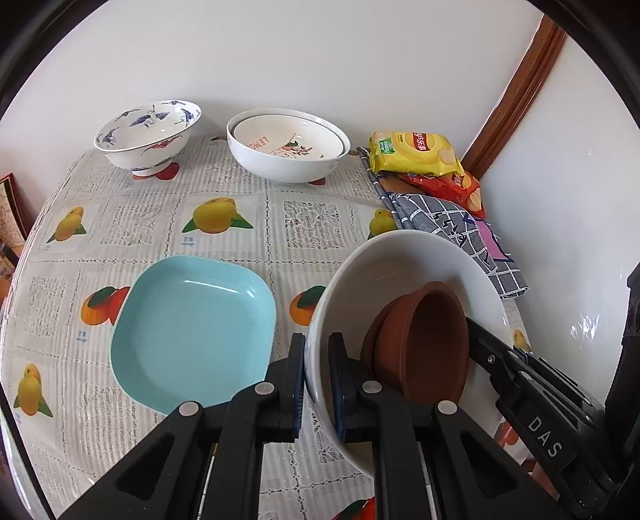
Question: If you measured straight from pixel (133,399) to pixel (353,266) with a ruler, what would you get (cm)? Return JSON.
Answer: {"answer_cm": 18.5}

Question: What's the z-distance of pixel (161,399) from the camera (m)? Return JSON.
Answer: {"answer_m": 0.158}

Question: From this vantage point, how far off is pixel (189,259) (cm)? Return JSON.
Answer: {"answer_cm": 21.5}

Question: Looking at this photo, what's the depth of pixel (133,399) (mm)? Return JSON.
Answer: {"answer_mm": 132}

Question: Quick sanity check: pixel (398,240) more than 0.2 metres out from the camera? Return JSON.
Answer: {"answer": false}

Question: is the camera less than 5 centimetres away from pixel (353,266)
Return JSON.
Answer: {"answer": false}

